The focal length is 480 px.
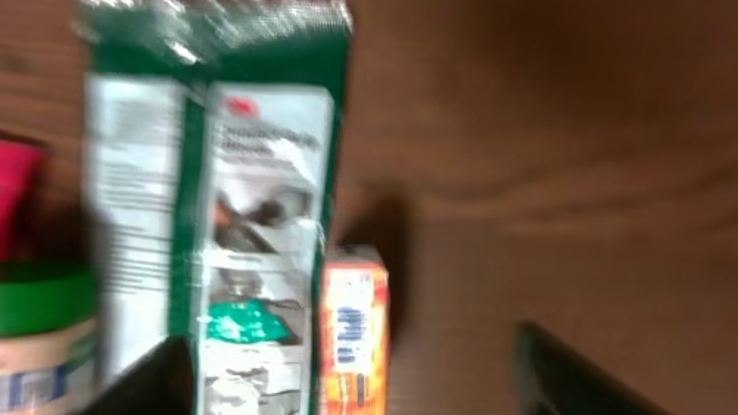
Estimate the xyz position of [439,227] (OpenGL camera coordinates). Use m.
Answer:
(0.037, -0.010, -0.258)

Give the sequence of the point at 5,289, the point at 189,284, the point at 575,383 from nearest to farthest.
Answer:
1. the point at 575,383
2. the point at 5,289
3. the point at 189,284

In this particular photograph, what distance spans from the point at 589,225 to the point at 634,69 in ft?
0.272

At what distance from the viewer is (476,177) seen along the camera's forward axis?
255 mm

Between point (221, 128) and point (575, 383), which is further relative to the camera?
point (221, 128)

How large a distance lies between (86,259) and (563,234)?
26.3 centimetres

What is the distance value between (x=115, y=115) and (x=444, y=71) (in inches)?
7.03

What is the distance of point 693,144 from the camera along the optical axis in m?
0.250

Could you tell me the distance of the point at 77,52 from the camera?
10.19 inches

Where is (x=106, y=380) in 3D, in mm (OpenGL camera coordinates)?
(-147, -97, -260)

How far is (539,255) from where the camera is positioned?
0.257 meters

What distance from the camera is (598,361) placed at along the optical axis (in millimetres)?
259

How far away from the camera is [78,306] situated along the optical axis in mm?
230

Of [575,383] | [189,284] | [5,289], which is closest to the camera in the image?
[575,383]

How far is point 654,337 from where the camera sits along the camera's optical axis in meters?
0.257

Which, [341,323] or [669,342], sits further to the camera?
[669,342]

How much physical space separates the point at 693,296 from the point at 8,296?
33.3cm

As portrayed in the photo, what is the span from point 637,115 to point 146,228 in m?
0.263

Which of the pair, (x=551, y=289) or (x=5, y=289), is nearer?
(x=5, y=289)

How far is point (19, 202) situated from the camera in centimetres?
26.5

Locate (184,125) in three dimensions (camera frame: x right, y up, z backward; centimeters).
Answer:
(-9.7, 4.3, -24.4)

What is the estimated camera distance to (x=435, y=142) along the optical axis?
25.5 cm

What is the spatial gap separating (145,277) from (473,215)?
179 millimetres
